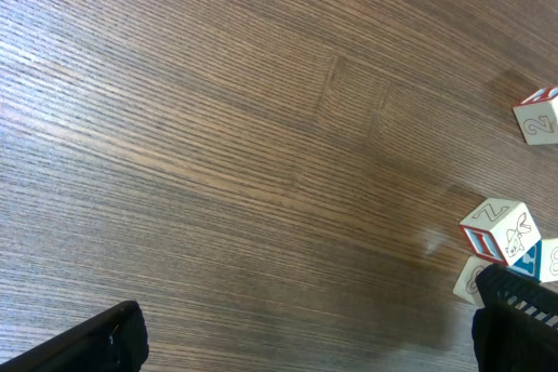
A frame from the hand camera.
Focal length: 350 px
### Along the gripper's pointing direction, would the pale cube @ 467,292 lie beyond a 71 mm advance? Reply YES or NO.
YES.

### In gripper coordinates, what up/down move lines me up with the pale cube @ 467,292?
Shift 94 mm down.

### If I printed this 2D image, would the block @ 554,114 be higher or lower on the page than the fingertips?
The block @ 554,114 is higher in the 2D image.

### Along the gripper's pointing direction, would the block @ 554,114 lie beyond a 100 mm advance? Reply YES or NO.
YES.

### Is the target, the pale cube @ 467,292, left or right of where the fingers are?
Should be right.

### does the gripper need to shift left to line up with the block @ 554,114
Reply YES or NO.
NO.

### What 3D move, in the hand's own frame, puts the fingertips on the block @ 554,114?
You'd move 149 mm right, 23 mm up and 147 mm forward.

